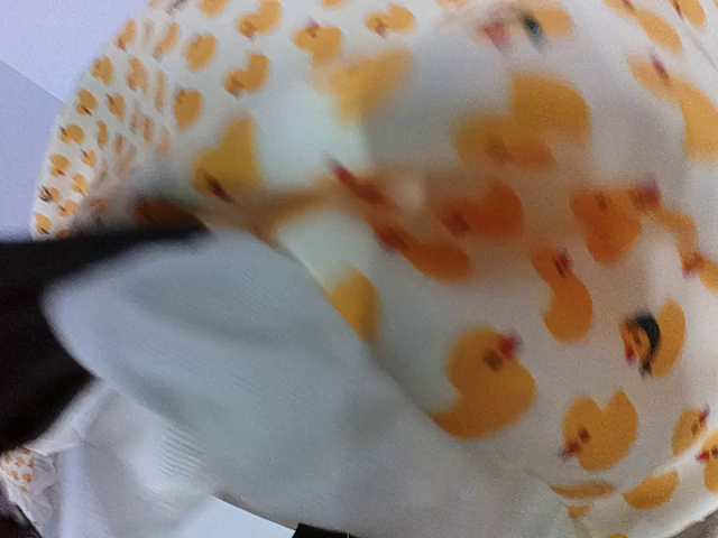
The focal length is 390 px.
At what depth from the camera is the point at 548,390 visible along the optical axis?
0.096m

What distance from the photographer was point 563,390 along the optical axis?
3.72 inches

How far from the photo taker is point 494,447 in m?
0.100

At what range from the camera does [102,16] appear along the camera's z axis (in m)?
0.357

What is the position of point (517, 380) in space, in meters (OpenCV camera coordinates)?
(0.047, 0.031, 0.099)

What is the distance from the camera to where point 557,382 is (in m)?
0.095

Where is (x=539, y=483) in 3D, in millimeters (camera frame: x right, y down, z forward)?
(57, 65, 95)

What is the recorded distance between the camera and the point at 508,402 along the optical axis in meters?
0.100

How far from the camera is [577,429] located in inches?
3.58

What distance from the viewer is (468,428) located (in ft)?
0.338

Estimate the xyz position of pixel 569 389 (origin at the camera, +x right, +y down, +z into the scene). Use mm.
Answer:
(62, 34, 94)

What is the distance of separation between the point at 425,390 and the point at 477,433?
20 millimetres

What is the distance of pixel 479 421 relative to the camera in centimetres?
10.2
